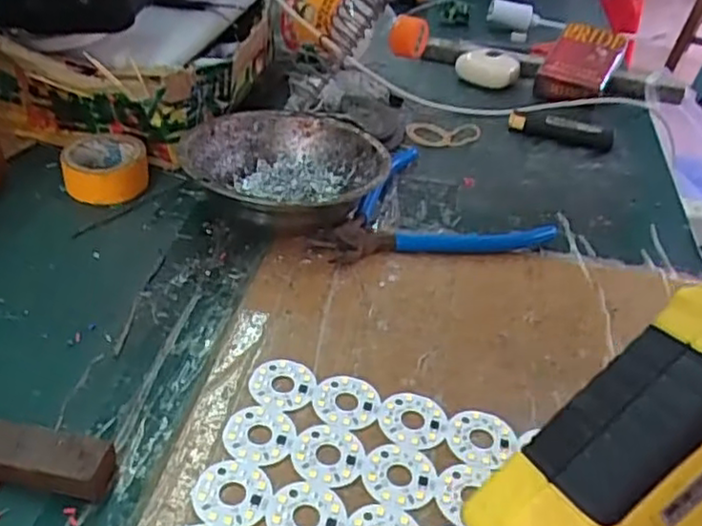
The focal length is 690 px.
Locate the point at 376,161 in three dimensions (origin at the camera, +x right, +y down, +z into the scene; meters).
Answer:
(0.016, -0.064, 0.436)

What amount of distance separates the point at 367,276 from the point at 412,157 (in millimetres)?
148

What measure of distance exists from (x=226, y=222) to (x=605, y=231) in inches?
9.72

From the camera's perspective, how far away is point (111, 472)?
27.2 centimetres

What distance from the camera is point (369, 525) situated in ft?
0.875

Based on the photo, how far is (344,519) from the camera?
0.267m

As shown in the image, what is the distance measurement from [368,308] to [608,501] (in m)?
0.231

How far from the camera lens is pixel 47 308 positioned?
35.4 cm

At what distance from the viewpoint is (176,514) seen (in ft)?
0.858

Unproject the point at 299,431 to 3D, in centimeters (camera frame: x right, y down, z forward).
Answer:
(-2.3, 7.3, 29.8)

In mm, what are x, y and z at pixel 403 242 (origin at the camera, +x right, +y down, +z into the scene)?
(31, -12, 412)

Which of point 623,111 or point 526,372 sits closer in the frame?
point 526,372

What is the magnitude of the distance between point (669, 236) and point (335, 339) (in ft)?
0.808

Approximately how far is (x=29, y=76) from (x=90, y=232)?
0.425 feet

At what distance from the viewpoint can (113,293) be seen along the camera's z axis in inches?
14.34

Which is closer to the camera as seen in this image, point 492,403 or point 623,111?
point 492,403

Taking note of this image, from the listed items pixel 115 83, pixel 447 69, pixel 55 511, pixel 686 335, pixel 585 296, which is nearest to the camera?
pixel 686 335

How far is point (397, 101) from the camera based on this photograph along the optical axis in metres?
0.589

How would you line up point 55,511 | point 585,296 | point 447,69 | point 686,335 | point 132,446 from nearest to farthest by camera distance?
1. point 686,335
2. point 55,511
3. point 132,446
4. point 585,296
5. point 447,69

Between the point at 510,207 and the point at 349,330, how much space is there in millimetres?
174

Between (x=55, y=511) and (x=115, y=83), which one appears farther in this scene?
(x=115, y=83)

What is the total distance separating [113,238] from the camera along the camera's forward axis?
40.1 cm

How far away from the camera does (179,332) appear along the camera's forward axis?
1.142 feet
